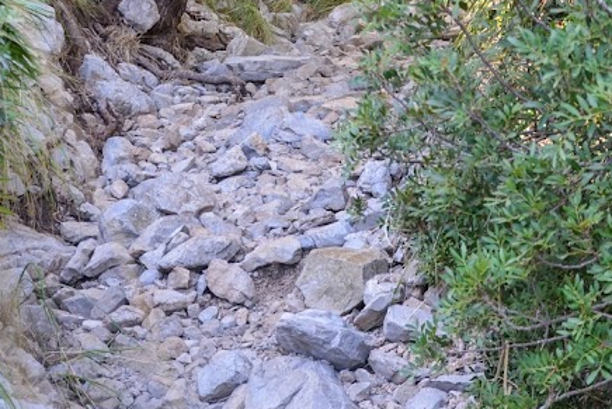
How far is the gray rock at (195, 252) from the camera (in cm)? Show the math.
Edge pixels: (159, 267), (238, 239)
Actual size ≈ 30.9 cm
Size in pixels = sqrt((238 - 159)^2 + (267 - 239)^2) = 84 px
Focal length ≈ 1190 px
Depth = focal length * actual size / size in pixels = 1190 * 30.9 / 84 = 437.8 cm
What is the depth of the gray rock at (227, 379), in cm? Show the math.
Edge pixels: (197, 395), (249, 355)
Actual size ≈ 20.5 cm
Size in pixels = sqrt((249 - 197)^2 + (395 - 355)^2) = 66 px
Depth = focal length * actual size / size in pixels = 1190 * 20.5 / 66 = 369.6 cm
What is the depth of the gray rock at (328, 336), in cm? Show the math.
Edge pixels: (277, 323), (369, 353)
Actual size ≈ 29.6 cm
Size in pixels = sqrt((369 - 277)^2 + (353 - 323)^2) = 97 px
Depth = focal length * actual size / size in pixels = 1190 * 29.6 / 97 = 363.1 cm
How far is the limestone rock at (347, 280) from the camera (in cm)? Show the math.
Edge pixels: (300, 270), (387, 270)
Actual size ≈ 28.8 cm
Size in pixels = 387 - 300 = 87 px
Depth = focal length * actual size / size in pixels = 1190 * 28.8 / 87 = 393.9 cm
